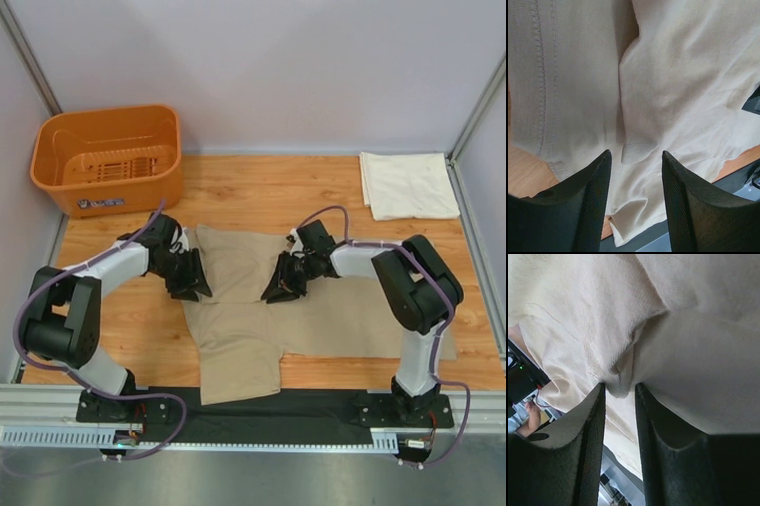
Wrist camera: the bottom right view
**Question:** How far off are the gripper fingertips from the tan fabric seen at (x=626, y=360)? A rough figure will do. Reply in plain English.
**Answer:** Right now, the tan fabric seen at (x=626, y=360) is 0.03m from the gripper tips.

